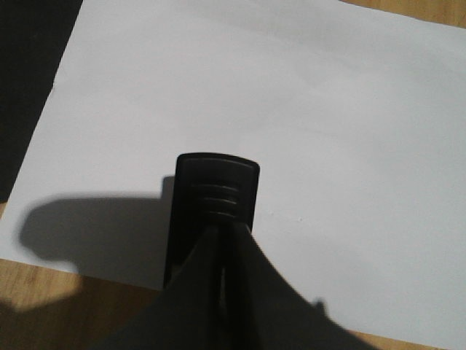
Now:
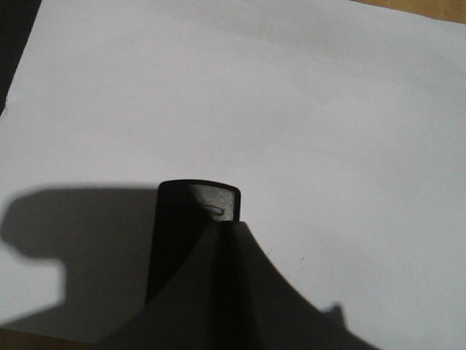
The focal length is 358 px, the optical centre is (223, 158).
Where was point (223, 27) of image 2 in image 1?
[237, 25]
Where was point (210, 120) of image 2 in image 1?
[223, 103]
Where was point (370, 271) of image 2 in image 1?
[359, 235]
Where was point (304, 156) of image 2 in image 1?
[304, 136]
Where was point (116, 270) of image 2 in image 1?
[142, 223]
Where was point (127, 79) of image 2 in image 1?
[154, 67]
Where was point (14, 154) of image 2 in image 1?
[59, 126]
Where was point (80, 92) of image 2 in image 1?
[114, 77]
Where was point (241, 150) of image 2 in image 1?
[249, 129]
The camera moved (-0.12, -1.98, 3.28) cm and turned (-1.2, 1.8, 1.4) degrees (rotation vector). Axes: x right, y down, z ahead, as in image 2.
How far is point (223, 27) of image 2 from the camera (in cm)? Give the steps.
Same point in image 1: (237, 25)
Lens distortion: small
Corrected for the turn = (237, 25) rotated by (1.2, -1.8, -1.4) degrees = (222, 16)
Disparity in y = 16 - 27 = -11 px
Pixels from centre = 16 - 158 = -142 px
Depth = (focal length * move down - pixels from centre * move ahead) / disparity = (358 * (-1.98) - (-142) * 3.28) / (-11) = (-708.84 - (-465.76)) / (-11) = -243.08 / (-11) = 22.1 cm
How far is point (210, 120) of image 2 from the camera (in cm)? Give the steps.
Same point in image 1: (223, 103)
Lens distortion: small
Corrected for the turn = (223, 103) rotated by (1.2, -1.8, -1.4) degrees = (210, 95)
Disparity in y = 95 - 120 = -25 px
Pixels from centre = 95 - 158 = -63 px
Depth = (focal length * move down - pixels from centre * move ahead) / disparity = (358 * (-1.98) - (-63) * 3.28) / (-25) = (-708.84 - (-206.64)) / (-25) = -502.2 / (-25) = 20.1 cm
